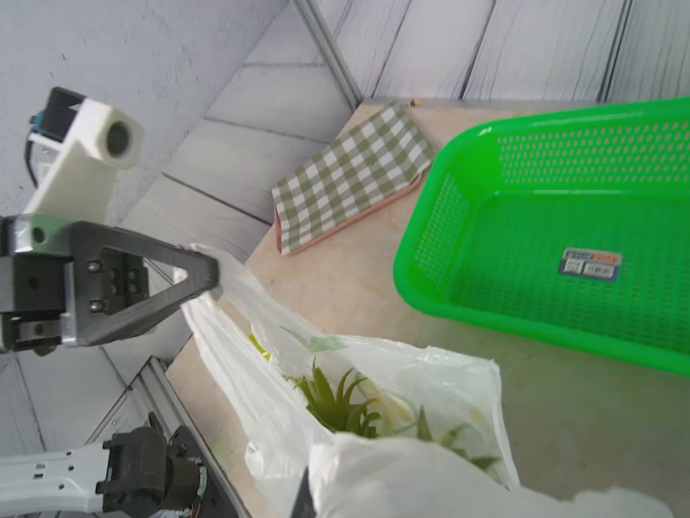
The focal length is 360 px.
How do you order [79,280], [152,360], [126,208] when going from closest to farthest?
1. [79,280]
2. [126,208]
3. [152,360]

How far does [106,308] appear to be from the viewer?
0.599 feet

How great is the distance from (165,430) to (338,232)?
1.445ft

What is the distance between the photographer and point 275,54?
2.385 feet

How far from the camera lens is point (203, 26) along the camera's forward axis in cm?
62.7

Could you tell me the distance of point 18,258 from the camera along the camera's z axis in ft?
0.52

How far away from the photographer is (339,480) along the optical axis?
72 mm

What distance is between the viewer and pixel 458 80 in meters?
0.66

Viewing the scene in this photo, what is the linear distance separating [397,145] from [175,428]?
0.60 meters

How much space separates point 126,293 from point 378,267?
1.316 ft

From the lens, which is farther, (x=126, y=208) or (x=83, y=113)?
(x=126, y=208)

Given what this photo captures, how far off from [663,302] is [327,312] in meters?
0.40

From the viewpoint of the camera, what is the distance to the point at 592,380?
0.36 metres

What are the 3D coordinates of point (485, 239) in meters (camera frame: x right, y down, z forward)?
(0.187, -0.023, 0.489)

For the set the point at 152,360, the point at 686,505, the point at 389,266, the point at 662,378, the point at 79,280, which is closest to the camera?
the point at 79,280

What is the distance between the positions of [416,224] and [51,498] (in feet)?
1.63

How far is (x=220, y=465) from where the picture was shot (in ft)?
1.69

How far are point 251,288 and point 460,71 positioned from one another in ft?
1.99

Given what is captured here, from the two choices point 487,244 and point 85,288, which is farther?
point 487,244

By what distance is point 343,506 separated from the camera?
0.07m

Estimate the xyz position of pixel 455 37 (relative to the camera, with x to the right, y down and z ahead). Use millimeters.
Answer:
(181, -342, 609)

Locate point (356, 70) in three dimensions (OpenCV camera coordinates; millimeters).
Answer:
(22, -390, 802)
